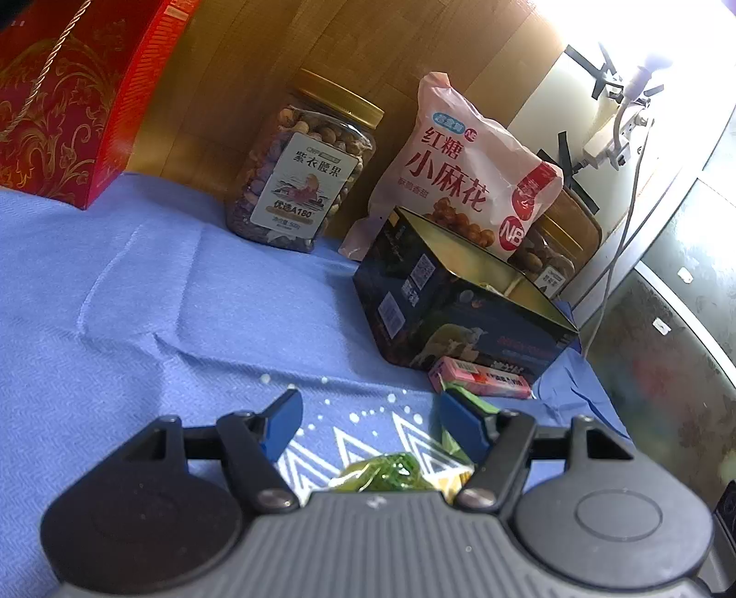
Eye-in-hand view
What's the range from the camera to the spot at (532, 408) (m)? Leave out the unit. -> 0.301
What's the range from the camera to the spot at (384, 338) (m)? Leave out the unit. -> 0.259
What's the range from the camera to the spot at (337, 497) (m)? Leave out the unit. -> 0.060
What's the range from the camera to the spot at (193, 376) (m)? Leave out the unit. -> 0.143
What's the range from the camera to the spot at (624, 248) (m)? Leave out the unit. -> 0.578
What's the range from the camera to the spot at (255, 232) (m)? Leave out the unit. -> 0.281
